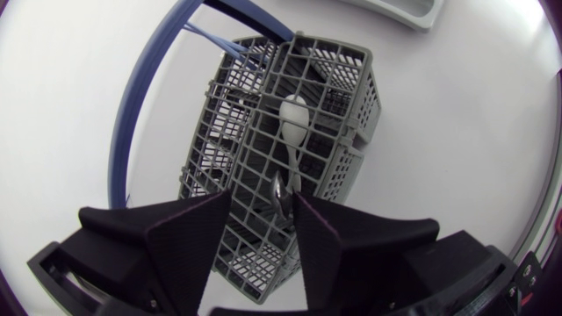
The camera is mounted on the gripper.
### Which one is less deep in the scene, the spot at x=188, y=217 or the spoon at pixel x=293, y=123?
spot at x=188, y=217

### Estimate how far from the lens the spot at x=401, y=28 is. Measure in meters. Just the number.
0.195

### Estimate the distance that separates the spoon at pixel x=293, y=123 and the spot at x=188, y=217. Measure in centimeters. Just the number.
9.6

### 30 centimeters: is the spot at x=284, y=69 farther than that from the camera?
no

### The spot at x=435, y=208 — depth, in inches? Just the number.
6.1

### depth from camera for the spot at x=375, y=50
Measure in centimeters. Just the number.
21.7

